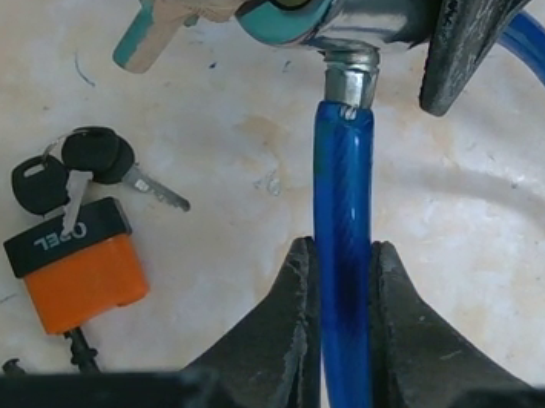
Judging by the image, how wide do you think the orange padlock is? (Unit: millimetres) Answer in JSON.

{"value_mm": 43}

